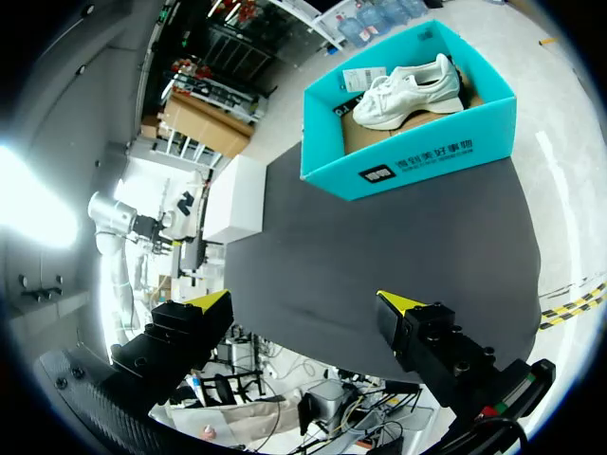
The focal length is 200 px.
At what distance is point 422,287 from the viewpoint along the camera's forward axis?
30.9 centimetres

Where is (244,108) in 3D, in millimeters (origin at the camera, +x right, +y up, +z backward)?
(-1058, 2030, -3037)

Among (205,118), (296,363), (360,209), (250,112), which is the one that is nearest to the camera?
(360,209)

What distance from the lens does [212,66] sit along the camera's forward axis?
8.469 ft

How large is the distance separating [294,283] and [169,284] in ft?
13.718

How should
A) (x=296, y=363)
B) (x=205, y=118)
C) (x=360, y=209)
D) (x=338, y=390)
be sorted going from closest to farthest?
1. (x=360, y=209)
2. (x=338, y=390)
3. (x=296, y=363)
4. (x=205, y=118)

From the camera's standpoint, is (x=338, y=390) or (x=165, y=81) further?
(x=165, y=81)

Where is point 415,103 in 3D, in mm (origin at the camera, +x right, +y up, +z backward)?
(232, 247, -315)

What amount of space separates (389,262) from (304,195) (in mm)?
336

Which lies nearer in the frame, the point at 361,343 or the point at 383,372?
the point at 383,372

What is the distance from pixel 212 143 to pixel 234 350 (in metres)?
3.428

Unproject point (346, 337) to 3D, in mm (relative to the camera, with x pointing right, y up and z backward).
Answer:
(98, -265, -401)

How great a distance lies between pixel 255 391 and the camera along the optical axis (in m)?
1.741

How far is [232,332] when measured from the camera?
202.4 cm

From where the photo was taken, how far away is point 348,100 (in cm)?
48.2

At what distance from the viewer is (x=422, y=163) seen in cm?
28.8

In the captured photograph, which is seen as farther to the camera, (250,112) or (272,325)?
(250,112)

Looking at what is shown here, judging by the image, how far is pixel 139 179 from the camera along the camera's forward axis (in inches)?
138.31

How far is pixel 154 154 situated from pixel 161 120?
969 mm

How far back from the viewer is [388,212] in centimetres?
39.6

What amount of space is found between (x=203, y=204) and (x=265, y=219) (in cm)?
132.9

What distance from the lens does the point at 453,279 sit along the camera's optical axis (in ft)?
0.877

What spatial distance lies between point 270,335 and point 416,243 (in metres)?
0.550
